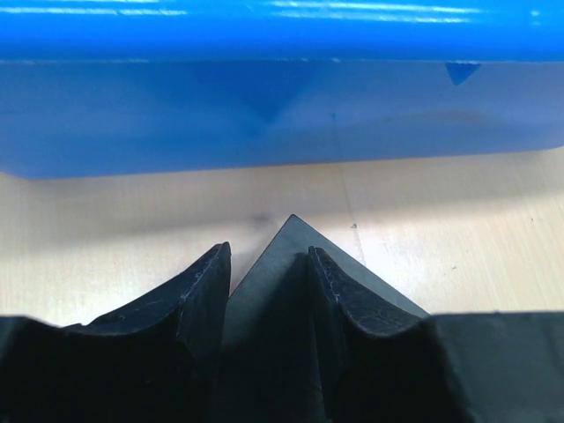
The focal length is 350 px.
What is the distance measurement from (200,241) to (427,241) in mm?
118

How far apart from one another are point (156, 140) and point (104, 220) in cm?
5.5

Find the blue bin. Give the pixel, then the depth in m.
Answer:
(264, 105), 0.110 m

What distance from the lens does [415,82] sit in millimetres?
105

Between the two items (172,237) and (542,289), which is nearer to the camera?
(172,237)

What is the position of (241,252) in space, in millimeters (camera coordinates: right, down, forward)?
(-20, 17, 164)

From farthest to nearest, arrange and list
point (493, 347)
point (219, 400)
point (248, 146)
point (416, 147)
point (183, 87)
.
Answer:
point (416, 147) > point (248, 146) > point (219, 400) > point (183, 87) > point (493, 347)

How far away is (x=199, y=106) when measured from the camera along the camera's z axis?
10.6 cm

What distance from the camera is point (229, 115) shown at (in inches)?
4.50

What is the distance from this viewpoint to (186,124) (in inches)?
4.62

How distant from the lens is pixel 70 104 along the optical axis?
0.314 ft

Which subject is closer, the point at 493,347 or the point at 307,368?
the point at 493,347

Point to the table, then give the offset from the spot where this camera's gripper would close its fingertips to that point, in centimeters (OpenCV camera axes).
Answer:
(458, 229), offset (10.2, -0.9, 4.0)

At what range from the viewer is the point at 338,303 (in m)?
0.084

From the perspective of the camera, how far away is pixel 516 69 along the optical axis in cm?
10.3

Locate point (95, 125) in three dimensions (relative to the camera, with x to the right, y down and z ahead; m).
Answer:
(-0.061, -0.029, 0.110)

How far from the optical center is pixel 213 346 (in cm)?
11.0

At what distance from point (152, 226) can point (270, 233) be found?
55 mm

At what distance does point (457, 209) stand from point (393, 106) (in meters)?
0.099
